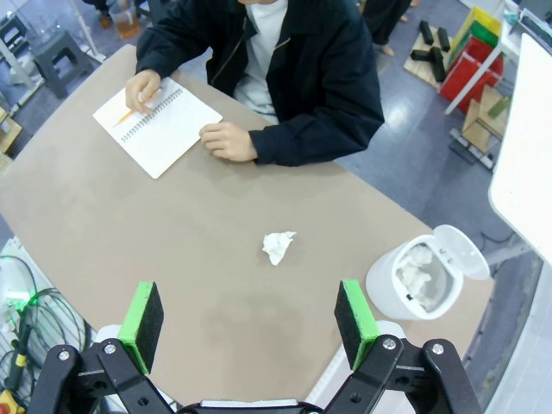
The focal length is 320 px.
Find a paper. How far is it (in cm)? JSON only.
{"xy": [277, 243], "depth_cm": 61.5}
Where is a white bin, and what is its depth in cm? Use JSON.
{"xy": [457, 258], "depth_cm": 47.1}
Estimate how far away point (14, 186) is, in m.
0.619
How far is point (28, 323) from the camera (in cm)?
62.4
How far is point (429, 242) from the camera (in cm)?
50.3
